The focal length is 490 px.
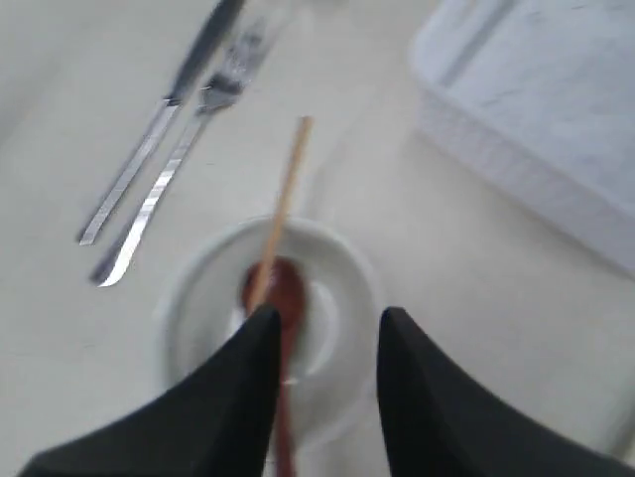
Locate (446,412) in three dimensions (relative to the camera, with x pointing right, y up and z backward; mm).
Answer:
(19, -28, -72)

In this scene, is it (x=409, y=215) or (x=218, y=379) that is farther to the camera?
(x=409, y=215)

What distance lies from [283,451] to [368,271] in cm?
9.9

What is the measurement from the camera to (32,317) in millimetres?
333

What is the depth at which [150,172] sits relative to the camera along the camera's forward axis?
0.342 m

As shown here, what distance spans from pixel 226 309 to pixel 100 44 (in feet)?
0.715

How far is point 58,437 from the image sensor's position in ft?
1.041

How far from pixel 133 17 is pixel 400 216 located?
0.243 metres

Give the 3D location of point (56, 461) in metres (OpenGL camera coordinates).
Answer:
(-0.028, -0.026, -0.054)

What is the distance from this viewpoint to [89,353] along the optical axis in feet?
1.065

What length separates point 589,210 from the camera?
9.86 inches

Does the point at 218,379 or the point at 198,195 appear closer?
the point at 218,379

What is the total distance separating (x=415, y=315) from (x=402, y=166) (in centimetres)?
9.6

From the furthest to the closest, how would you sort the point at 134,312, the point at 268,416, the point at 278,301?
the point at 134,312, the point at 278,301, the point at 268,416

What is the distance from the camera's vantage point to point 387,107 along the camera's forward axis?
32.7 centimetres

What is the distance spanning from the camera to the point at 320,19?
1.125 feet

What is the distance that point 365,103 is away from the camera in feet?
1.080

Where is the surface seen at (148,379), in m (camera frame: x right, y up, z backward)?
(-0.109, -0.103, -0.317)

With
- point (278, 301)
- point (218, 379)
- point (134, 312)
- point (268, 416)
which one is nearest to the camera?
point (218, 379)

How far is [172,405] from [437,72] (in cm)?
23.3

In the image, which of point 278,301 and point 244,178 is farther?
point 244,178

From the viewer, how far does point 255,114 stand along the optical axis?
1.112 ft

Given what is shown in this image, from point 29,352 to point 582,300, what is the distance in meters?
0.355
